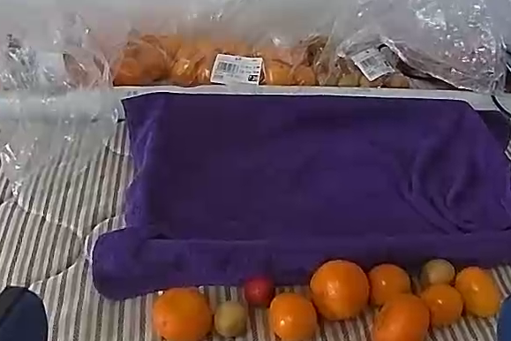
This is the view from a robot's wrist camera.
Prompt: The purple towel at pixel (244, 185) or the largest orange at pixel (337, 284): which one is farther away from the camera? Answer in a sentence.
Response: For the purple towel at pixel (244, 185) versus the largest orange at pixel (337, 284), the deeper object is the purple towel.

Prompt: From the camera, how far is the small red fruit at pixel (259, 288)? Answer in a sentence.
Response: From the lens, the small red fruit at pixel (259, 288) is about 37.1 cm away.

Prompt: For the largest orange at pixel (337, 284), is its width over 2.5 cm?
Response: Yes

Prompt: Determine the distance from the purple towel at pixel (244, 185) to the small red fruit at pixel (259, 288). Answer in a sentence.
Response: The purple towel at pixel (244, 185) and the small red fruit at pixel (259, 288) are 12.7 cm apart.

